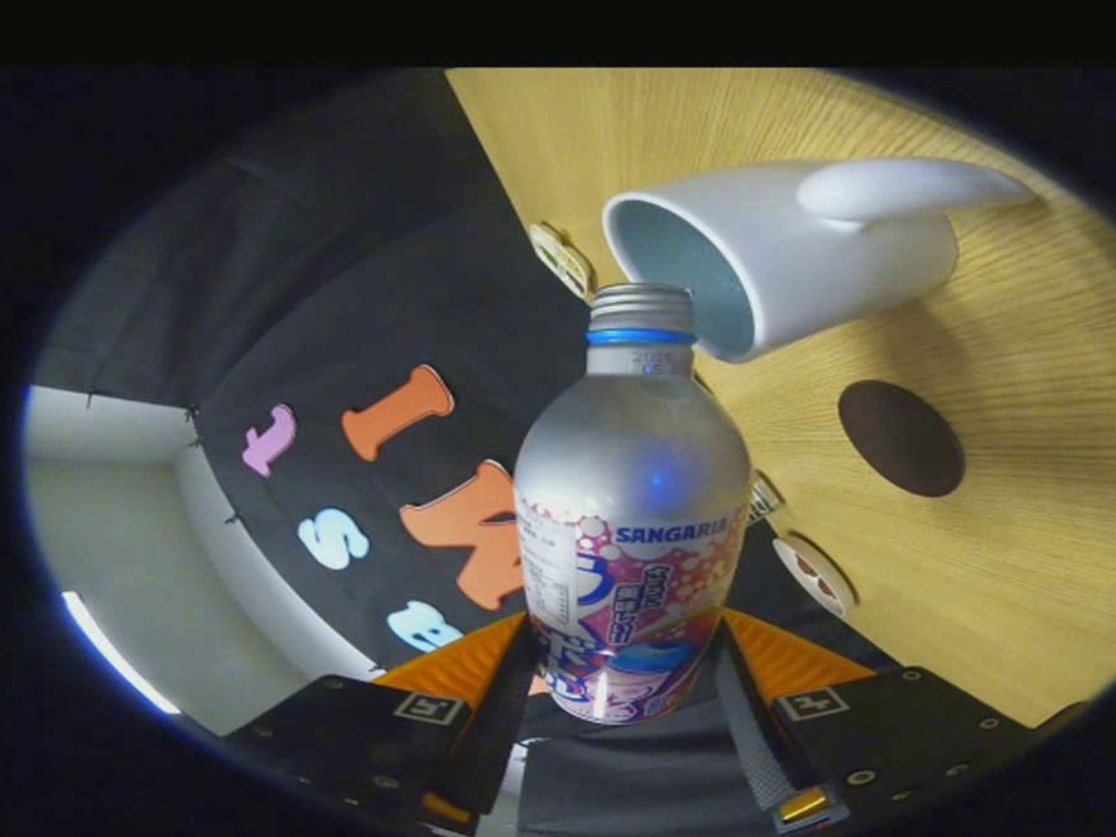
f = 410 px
Operator: Is a small leftward camera yaw a good way to centre the white cup? Format: JSON
Robot: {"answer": "no"}
Operator: Which way should the white cup slide to get farther from the centre of the photo, left or right? Format: JSON
Robot: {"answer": "right"}
